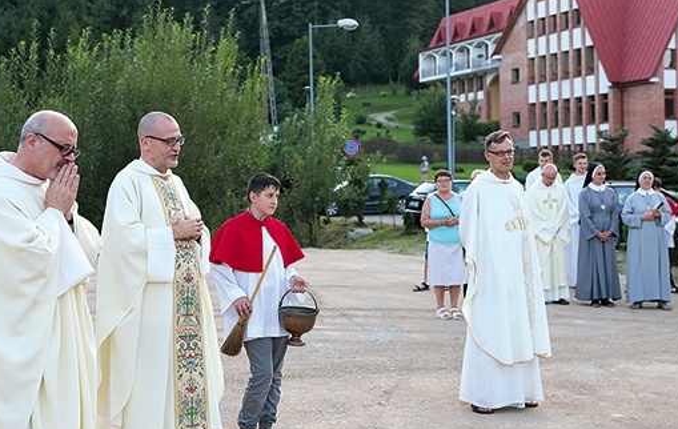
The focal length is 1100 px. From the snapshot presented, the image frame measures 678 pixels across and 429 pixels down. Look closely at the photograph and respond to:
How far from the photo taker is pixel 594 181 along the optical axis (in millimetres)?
16792

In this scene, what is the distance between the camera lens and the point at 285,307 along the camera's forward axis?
7.52m

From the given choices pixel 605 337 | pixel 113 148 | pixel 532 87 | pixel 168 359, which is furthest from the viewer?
pixel 532 87

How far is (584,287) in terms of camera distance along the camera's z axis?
16.9 m

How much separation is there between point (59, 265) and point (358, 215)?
31.3m

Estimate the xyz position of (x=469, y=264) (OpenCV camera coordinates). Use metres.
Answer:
(1.14, 0.43, 9.57)

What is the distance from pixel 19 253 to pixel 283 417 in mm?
4067

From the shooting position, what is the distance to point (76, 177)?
18.3ft

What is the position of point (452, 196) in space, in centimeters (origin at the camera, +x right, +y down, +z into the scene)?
(161, -26, 1566)

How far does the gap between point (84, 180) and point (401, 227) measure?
10497mm

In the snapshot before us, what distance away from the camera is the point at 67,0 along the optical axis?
69083 mm

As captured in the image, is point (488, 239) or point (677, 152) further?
point (677, 152)

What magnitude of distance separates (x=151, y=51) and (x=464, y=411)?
2290 cm

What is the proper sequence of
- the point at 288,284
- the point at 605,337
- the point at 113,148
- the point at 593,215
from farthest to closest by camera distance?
the point at 113,148 > the point at 593,215 > the point at 605,337 > the point at 288,284

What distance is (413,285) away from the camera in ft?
63.5

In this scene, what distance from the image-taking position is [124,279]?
21.4 ft

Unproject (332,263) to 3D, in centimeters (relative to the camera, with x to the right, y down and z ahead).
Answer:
(-15, 107, 2404)

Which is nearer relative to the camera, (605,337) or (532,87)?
(605,337)

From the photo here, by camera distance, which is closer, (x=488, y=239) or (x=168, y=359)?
(x=168, y=359)

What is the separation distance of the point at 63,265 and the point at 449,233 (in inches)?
410

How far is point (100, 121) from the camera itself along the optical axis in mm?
29412

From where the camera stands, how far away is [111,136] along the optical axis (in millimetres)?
29483

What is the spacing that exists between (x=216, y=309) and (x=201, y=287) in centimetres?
950
